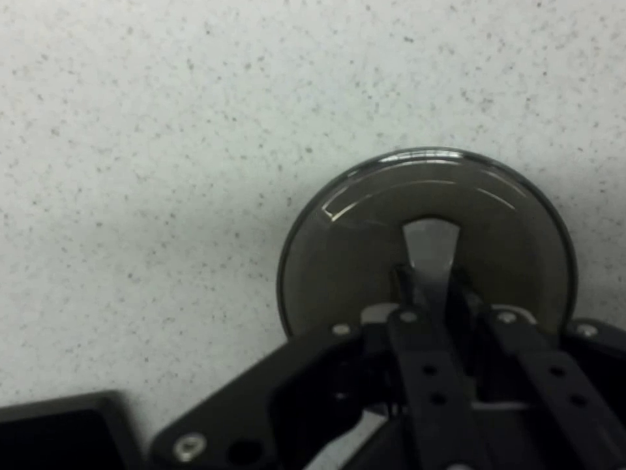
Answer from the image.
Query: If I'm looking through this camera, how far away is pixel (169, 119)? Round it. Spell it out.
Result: eighteen centimetres
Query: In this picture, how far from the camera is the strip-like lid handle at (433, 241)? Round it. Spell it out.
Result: seventeen centimetres
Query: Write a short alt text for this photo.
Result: Robot gripper over a see-through lid on a speckled surface
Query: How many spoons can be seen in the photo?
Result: There are no spoons in view.
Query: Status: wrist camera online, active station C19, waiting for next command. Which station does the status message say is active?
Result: C19
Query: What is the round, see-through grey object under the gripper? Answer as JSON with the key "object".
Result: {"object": "lid"}
